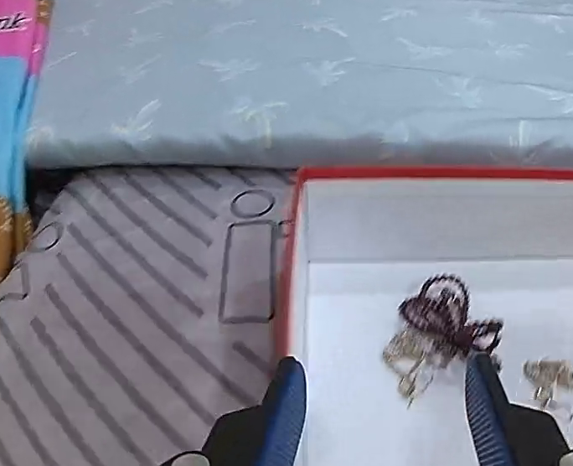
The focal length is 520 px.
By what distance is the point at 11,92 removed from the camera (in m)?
0.367

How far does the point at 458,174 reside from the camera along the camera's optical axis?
251 millimetres

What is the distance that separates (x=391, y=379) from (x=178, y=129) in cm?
21.6

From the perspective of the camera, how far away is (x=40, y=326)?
267 mm

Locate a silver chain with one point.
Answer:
(408, 360)

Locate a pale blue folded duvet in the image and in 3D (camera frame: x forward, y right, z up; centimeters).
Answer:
[425, 49], at (42.2, 11.9, 16.2)

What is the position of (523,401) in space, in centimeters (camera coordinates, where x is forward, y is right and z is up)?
(21.6, 11.0, -8.1)

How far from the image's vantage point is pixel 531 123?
33.2 centimetres

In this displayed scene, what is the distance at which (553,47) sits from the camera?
1.438 ft

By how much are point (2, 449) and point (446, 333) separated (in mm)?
232

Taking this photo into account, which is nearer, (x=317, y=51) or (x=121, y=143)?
(x=121, y=143)

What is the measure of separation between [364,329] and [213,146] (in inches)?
6.39

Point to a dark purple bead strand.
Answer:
[446,318]

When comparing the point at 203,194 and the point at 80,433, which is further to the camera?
the point at 203,194

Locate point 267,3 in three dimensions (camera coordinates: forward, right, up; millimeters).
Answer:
(512, -27, 242)

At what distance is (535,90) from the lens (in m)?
0.368

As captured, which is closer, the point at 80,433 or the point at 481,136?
the point at 80,433

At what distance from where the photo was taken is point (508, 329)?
24.8 cm

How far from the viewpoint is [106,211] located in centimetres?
33.7

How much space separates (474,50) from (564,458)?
42.5 centimetres
